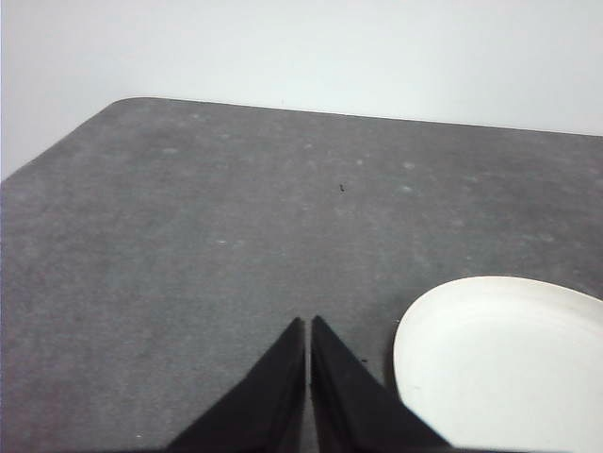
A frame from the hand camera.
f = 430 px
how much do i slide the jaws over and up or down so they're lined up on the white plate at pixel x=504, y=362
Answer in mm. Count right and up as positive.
[128, -112]
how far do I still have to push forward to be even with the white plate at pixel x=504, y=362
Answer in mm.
128
